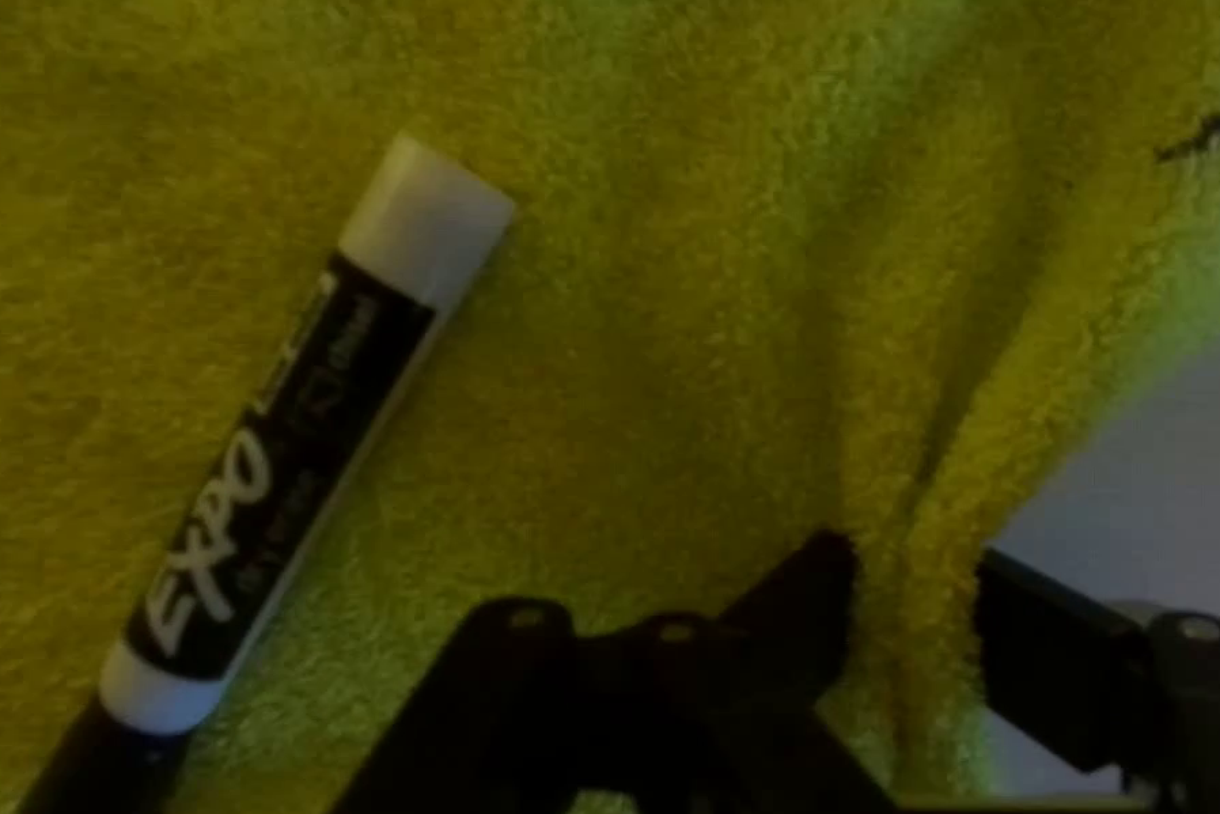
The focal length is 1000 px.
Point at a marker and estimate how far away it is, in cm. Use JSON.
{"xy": [271, 487], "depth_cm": 14.4}
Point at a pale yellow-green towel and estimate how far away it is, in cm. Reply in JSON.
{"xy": [643, 283], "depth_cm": 15.1}
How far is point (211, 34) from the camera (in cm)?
14.4
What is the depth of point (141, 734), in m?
0.150
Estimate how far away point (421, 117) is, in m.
0.147
